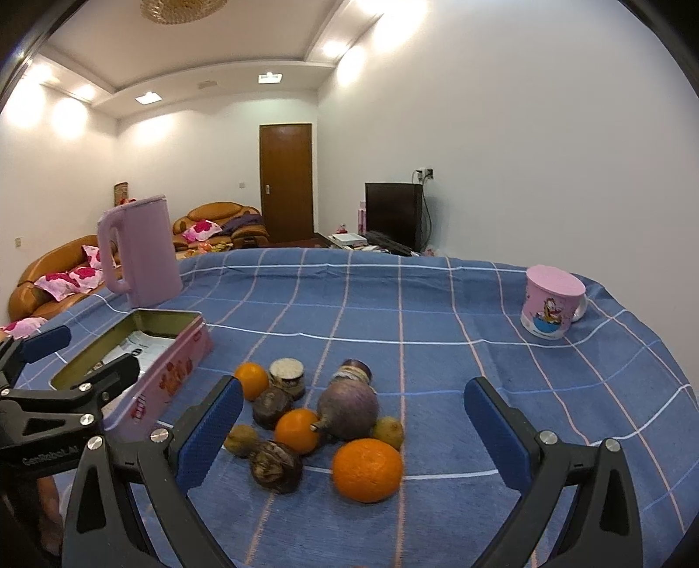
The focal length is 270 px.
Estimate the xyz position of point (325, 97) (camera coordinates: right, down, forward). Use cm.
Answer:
(-40.5, -308.6, 320.6)

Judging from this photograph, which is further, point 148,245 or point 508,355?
point 148,245

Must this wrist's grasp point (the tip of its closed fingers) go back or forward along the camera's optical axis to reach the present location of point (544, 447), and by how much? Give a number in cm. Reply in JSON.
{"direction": "back", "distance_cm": 7.5}

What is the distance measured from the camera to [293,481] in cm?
14.4

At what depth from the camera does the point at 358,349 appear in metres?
0.319

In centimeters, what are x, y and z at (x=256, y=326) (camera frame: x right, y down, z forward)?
(-13.7, 3.6, 36.6)

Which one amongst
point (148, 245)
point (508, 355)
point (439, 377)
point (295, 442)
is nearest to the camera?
point (295, 442)

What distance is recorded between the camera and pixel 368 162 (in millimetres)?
2375

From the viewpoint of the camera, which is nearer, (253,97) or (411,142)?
(411,142)

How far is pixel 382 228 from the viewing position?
200.8 centimetres

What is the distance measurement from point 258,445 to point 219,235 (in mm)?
3542

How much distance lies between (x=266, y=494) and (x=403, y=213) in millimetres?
1769

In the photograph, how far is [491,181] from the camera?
1.130 meters

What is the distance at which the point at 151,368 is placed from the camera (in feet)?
0.648

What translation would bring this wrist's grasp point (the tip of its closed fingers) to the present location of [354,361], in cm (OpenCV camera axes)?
(0.1, 2.1, 11.9)

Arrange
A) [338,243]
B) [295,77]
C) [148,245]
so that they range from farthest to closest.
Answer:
[295,77], [338,243], [148,245]

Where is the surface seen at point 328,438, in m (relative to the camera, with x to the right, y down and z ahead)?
(-0.019, 0.108, 0.191)

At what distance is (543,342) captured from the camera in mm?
310

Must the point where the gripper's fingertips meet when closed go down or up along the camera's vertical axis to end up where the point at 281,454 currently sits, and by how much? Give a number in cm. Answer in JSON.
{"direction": "down", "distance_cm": 6.5}

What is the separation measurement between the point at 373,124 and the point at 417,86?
2.458 ft

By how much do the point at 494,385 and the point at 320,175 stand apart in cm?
431.0

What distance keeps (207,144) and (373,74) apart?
2.873 metres

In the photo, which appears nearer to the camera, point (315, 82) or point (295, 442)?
point (295, 442)

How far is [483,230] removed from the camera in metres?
1.262

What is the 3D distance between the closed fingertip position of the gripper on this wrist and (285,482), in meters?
0.094

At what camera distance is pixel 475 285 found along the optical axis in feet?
1.380

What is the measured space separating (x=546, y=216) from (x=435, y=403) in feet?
3.547
